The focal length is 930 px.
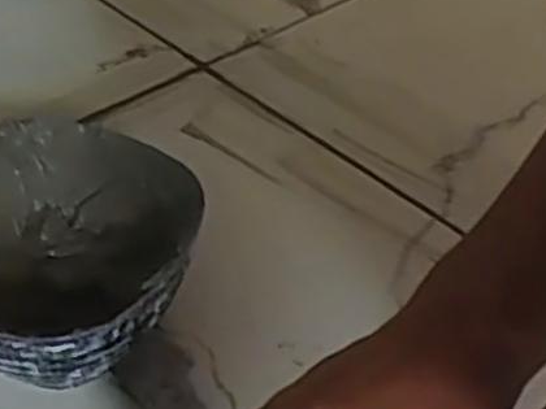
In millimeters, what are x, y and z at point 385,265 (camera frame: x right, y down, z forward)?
(78, 42, 646)

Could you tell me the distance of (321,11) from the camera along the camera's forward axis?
35.39 inches

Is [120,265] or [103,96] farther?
[103,96]

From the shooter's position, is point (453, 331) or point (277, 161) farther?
point (277, 161)

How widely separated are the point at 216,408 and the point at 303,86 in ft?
1.14

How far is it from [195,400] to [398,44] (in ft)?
1.43

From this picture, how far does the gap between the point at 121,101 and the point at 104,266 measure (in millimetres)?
246

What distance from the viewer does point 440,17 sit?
89.4 centimetres

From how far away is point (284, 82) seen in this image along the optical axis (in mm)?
800

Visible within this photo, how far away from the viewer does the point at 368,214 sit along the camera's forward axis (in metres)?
0.66

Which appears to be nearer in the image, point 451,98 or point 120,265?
point 120,265

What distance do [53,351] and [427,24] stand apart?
552mm

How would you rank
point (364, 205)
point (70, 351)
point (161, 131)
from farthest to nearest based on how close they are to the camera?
point (161, 131) > point (364, 205) > point (70, 351)

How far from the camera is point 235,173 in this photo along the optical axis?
0.72 meters

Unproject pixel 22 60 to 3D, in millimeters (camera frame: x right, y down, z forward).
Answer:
(-220, -127, 818)

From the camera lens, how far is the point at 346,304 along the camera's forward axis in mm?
685

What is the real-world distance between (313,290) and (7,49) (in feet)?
1.19

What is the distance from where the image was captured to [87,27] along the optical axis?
0.88 metres

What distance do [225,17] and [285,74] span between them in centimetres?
10.7

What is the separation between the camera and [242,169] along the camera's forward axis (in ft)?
2.35

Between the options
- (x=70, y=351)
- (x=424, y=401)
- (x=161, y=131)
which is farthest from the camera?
(x=161, y=131)

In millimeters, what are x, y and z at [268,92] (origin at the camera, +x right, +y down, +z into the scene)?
(-4, -94, 787)

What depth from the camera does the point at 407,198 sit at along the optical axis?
682 mm
